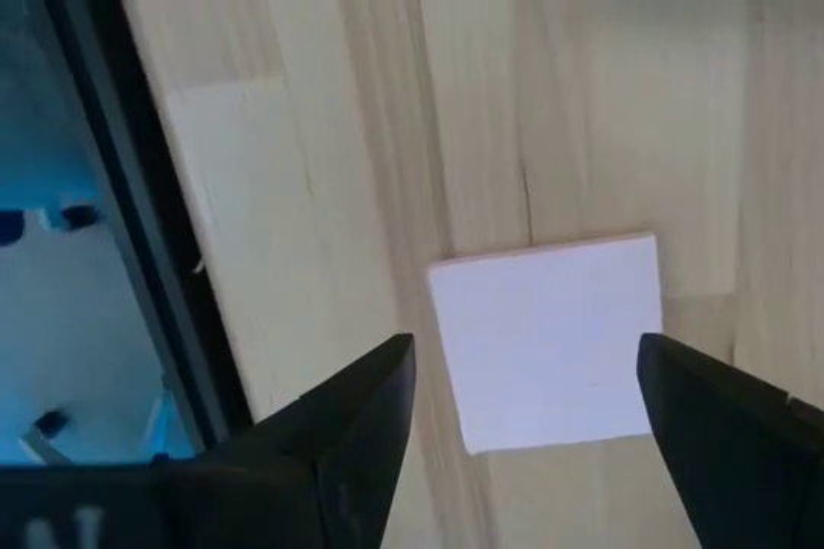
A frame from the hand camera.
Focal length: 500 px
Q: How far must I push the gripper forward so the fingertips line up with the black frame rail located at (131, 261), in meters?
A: 0.074
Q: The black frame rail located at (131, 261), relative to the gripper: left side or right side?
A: left
